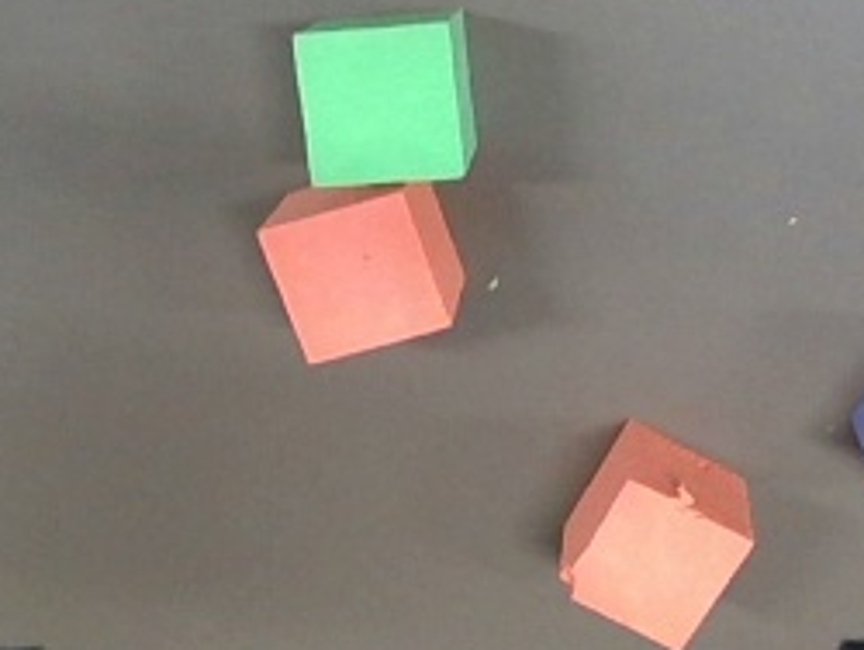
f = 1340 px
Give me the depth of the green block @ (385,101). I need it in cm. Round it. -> 51
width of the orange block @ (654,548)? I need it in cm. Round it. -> 7
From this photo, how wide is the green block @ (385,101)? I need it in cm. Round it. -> 6
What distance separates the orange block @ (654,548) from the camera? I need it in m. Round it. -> 0.55
